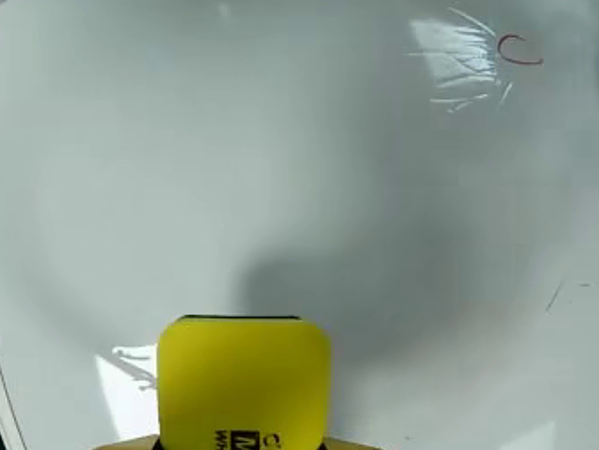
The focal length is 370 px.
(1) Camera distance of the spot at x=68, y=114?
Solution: ~17.7cm
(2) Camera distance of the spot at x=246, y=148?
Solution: ~18.2cm
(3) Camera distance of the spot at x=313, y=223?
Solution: ~17.9cm
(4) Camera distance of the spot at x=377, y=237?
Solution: ~18.1cm
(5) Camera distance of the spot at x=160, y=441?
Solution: ~8.3cm
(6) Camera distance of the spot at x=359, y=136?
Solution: ~18.8cm
